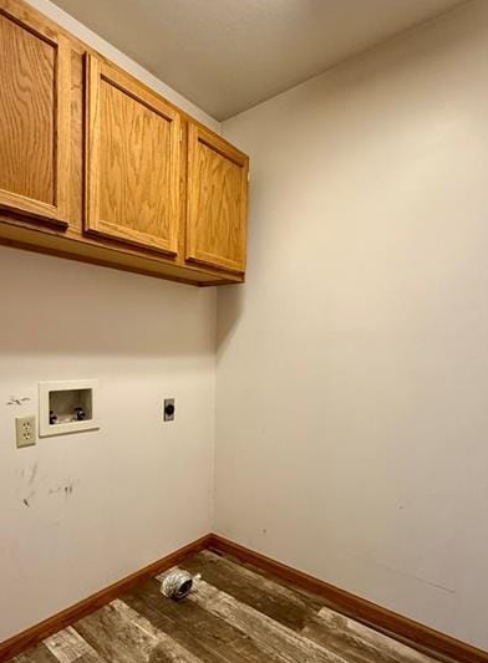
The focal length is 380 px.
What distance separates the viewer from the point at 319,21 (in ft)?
5.76

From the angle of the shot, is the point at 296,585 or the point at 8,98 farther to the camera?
the point at 296,585

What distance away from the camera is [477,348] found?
1533mm

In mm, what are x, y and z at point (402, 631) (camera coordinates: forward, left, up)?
(1554, -709, -1349)

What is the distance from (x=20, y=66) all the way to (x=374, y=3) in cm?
134

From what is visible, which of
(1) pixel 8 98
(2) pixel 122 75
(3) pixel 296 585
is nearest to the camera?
(1) pixel 8 98

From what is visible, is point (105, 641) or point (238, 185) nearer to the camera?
point (105, 641)

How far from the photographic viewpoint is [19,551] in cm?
139

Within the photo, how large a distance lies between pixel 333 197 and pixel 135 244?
101 centimetres

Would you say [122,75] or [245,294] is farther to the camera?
[245,294]

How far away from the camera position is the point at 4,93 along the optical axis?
47.6 inches

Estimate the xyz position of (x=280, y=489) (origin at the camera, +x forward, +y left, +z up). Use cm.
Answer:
(201, -20, -89)

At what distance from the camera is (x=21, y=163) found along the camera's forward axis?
1.23 metres

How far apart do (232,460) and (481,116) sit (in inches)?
78.3

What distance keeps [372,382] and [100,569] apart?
158 centimetres

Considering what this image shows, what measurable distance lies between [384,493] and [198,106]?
7.53ft

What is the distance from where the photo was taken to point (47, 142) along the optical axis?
1302 millimetres

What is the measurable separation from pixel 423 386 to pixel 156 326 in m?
1.32

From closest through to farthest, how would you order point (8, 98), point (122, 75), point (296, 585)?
1. point (8, 98)
2. point (122, 75)
3. point (296, 585)

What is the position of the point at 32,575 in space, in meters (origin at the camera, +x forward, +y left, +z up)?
(1.42, 0.88, -1.02)

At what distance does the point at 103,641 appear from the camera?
1.41m

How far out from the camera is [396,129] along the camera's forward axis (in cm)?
180

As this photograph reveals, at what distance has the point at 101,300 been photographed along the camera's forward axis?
5.78 feet
